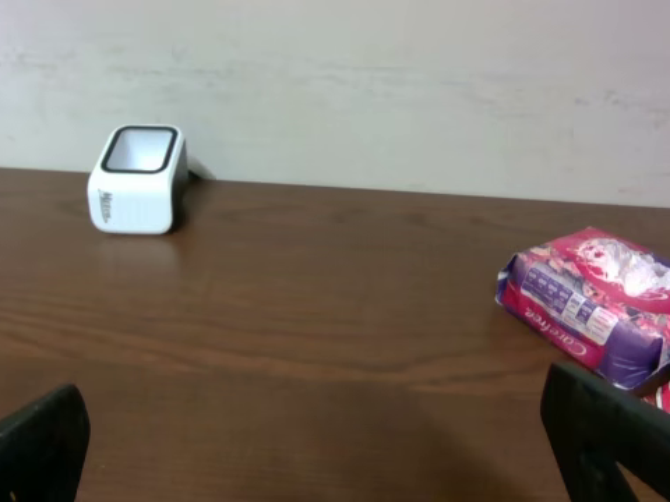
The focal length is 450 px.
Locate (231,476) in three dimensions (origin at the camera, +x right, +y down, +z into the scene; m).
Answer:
(-0.059, 0.128, 0.253)

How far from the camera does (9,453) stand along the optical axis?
68 millimetres

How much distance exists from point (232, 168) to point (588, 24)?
43.7cm

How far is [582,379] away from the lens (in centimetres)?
8.7

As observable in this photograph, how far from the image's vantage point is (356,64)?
0.523m

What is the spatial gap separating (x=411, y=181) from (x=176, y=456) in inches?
17.25

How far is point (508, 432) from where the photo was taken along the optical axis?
0.969 feet

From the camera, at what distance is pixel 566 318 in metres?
0.342

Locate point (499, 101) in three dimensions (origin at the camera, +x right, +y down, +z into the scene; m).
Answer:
(0.191, -0.176, 0.542)

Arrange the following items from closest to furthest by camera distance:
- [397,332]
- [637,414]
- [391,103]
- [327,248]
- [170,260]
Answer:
[637,414] < [397,332] < [170,260] < [327,248] < [391,103]

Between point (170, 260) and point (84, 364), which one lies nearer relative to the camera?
point (84, 364)

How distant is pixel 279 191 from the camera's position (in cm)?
58.4

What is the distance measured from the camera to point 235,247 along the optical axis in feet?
1.516

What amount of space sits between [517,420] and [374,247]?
0.737 feet

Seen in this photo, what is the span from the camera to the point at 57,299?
0.369m

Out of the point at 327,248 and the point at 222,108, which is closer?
the point at 327,248

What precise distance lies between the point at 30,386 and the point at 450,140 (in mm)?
498
